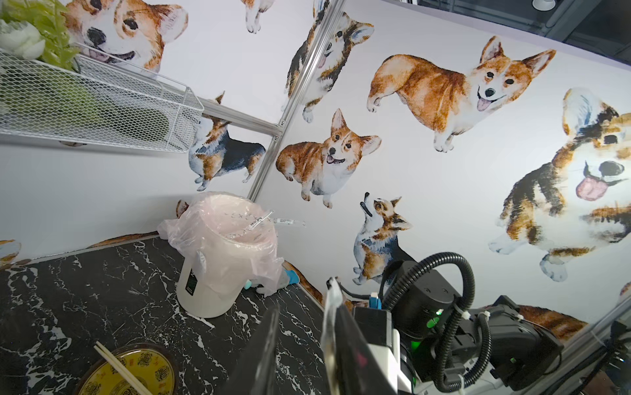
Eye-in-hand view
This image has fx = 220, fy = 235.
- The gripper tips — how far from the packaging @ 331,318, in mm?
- Close to 18 millimeters.
